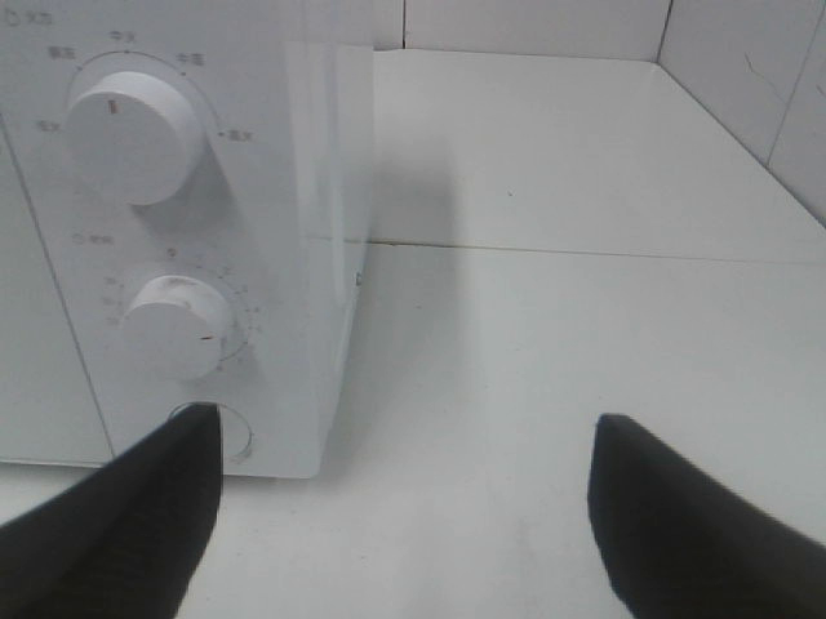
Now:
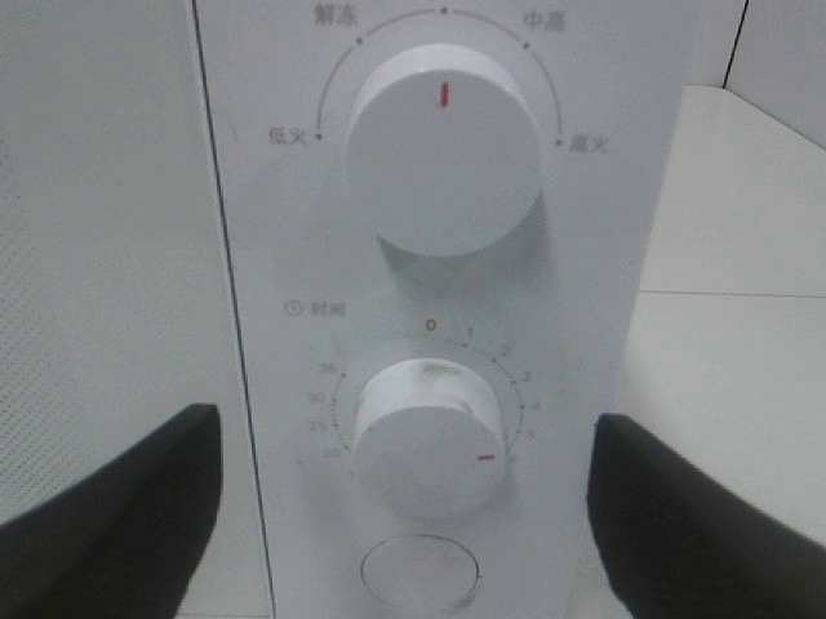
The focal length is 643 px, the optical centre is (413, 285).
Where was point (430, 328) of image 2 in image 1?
[171, 254]
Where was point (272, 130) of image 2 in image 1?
[39, 123]
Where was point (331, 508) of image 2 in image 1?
[136, 381]
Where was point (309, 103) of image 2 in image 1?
[57, 107]
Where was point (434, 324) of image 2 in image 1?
[173, 252]
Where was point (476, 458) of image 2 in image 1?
[201, 339]
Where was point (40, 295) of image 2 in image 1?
out of view
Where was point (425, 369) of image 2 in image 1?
[170, 282]
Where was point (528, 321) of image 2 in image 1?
[234, 251]
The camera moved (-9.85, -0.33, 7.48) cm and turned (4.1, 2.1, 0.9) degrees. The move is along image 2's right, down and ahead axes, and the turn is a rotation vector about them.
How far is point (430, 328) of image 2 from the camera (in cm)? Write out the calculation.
In image 1: (171, 254)
Lens distortion: small
Corrected for the turn = (171, 254) rotated by (-4.1, -2.1, -0.9) degrees = (144, 304)
Shift in x = 144 - 430 = -286 px
Pixels from centre = 144 - 413 = -269 px
Depth = (focal length × move right - pixels from centre × move ahead) / shift = (643 × (-9.85) - (-269) × 7.48) / (-286) = (-6333.55 - (-2012.12)) / (-286) = -4321.43 / (-286) = 15.1 cm
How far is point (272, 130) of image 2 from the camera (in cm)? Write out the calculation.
In image 1: (39, 123)
Lens distortion: small
Corrected for the turn = (39, 123) rotated by (-4.1, -2.1, -0.9) degrees = (11, 174)
Shift in x = 11 - 272 = -261 px
Pixels from centre = 11 - 413 = -402 px
Depth = (focal length × move right - pixels from centre × move ahead) / shift = (643 × (-9.85) - (-402) × 7.48) / (-261) = (-6333.55 - (-3006.96)) / (-261) = -3326.59 / (-261) = 12.7 cm
